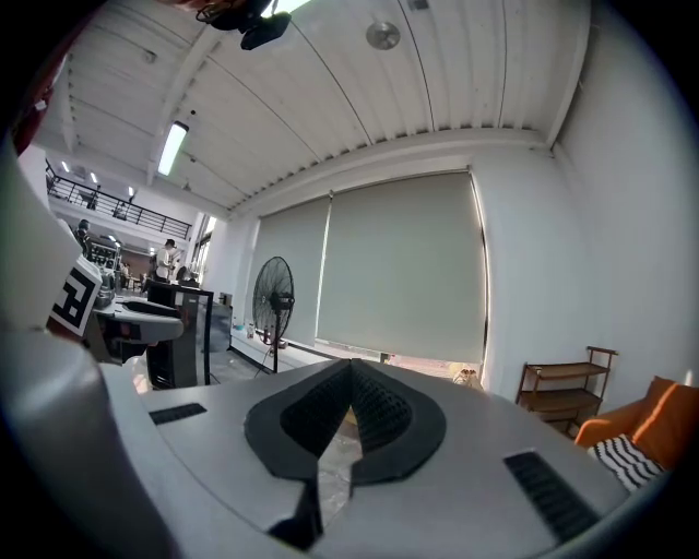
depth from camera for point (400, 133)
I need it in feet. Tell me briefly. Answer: Approximately 4.9 feet.
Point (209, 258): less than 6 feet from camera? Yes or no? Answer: No
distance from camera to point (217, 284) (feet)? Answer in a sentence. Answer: I'd say 10.2 feet.
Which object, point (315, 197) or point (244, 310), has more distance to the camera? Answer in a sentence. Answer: Point (244, 310) is deeper.
